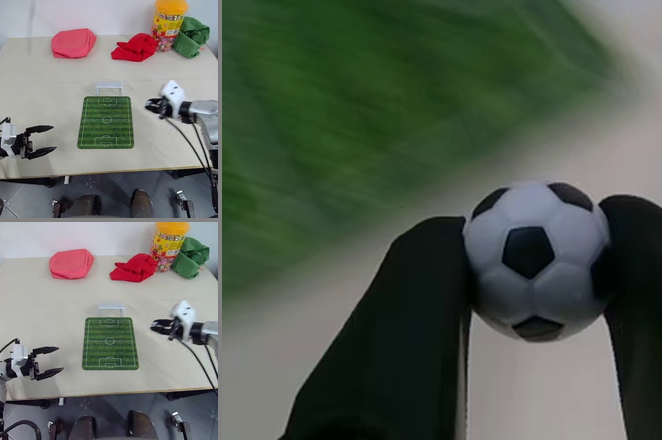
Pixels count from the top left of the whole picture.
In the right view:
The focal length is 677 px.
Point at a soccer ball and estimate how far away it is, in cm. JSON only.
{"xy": [536, 255], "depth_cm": 8.4}
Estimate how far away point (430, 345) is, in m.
0.066
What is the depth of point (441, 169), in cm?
18.9
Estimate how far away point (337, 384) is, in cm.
6.3
